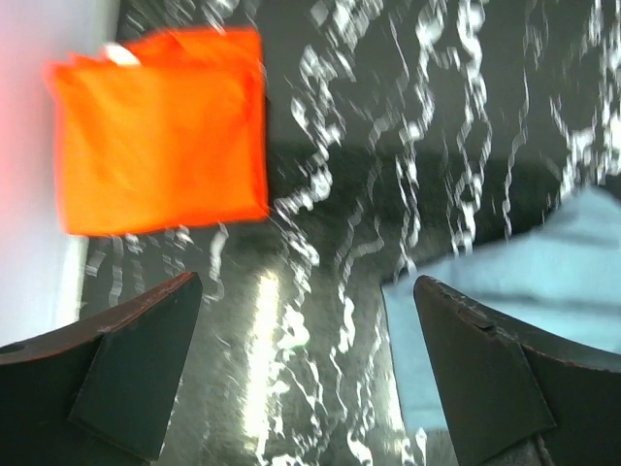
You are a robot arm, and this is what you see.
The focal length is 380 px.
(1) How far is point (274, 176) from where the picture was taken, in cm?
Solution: I'd say 39.0 centimetres.
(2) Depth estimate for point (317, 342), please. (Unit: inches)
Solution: 15.2 inches.
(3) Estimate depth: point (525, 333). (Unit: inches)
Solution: The camera is 3.6 inches from point (525, 333).
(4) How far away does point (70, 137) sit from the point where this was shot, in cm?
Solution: About 36.7 centimetres.
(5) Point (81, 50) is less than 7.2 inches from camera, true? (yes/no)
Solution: No.
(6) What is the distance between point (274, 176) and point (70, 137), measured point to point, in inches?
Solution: Somewhere around 8.0 inches.
